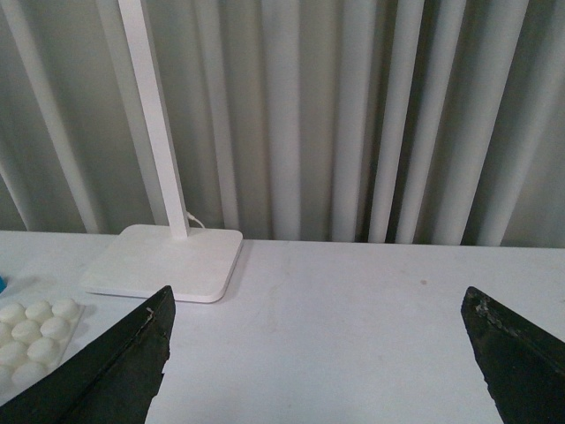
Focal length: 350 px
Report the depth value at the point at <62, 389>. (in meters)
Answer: 0.062 m
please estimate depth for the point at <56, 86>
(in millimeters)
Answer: 535 mm
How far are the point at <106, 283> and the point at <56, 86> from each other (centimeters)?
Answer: 31.5 cm
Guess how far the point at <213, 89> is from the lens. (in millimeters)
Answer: 509 mm
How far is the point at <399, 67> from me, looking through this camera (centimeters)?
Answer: 46.1 cm
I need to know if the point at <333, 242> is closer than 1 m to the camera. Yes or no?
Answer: yes
